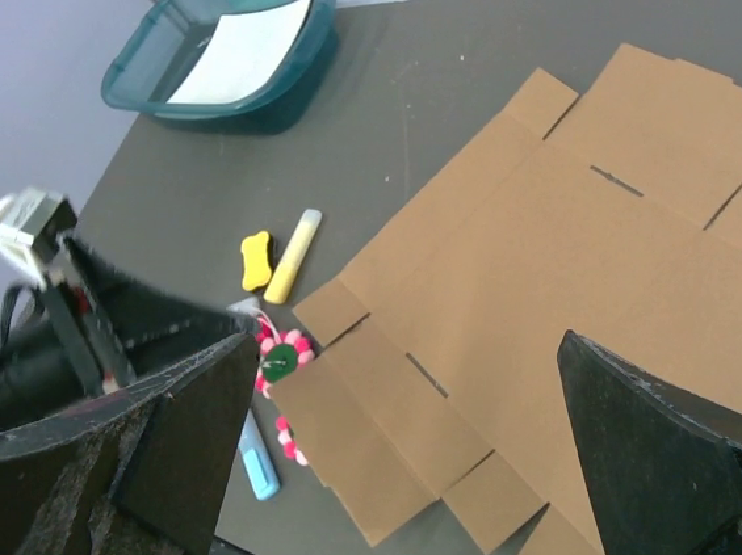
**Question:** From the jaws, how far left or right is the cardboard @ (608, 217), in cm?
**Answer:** Maybe 17.9cm right.

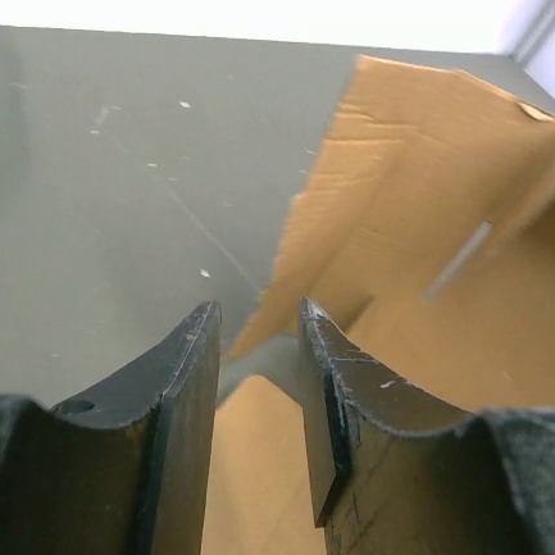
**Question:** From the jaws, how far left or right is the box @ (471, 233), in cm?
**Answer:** Maybe 11.2cm right.

